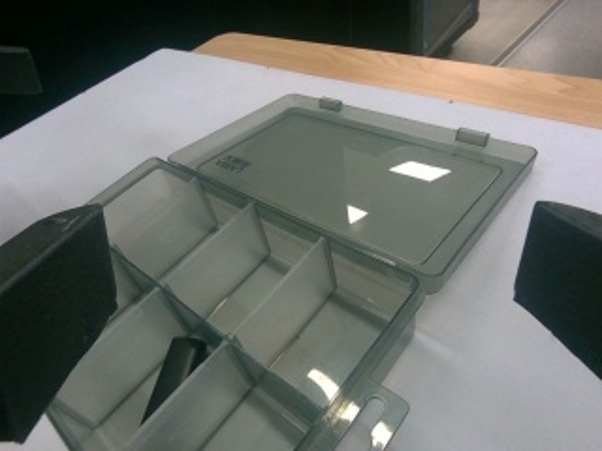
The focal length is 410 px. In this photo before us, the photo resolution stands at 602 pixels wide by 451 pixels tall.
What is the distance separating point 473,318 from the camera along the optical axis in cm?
19.6

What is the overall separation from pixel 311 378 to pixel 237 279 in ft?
0.23

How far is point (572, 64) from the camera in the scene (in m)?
1.56

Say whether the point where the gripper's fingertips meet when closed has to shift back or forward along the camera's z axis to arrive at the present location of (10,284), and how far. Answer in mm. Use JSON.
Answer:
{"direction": "back", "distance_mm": 62}

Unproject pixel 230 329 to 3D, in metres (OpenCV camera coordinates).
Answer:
(-0.037, 0.055, 0.213)

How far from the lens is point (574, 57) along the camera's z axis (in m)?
1.59

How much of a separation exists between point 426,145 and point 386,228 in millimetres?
87

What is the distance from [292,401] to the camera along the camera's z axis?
157 millimetres

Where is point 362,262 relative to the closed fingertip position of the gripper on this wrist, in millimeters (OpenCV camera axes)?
(23, 10, 72)

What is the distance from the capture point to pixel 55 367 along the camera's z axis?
6.1cm

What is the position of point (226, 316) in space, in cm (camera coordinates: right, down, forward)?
(-4.0, 4.9, 21.8)

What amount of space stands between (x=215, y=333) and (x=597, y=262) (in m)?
0.13

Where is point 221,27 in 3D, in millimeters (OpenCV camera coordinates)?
(-184, -456, 929)

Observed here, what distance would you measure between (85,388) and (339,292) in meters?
0.13

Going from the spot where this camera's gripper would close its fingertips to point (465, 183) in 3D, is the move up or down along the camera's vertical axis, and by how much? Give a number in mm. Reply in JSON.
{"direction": "up", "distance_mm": 32}

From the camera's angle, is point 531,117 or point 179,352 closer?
point 179,352

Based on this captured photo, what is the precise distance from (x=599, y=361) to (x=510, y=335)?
0.416ft

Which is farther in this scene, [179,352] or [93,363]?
[179,352]

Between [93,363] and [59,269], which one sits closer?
[59,269]

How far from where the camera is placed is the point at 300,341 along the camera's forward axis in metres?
0.20

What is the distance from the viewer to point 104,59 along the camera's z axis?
738mm

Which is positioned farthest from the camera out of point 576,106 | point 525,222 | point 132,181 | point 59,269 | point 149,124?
point 149,124

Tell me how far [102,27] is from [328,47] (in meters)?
0.48

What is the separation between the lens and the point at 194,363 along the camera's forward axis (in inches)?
7.61

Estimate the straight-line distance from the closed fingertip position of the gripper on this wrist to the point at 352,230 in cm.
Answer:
12.6

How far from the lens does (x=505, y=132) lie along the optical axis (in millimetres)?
286

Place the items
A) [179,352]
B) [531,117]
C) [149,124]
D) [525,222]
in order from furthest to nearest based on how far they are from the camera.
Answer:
[149,124] > [531,117] > [525,222] > [179,352]
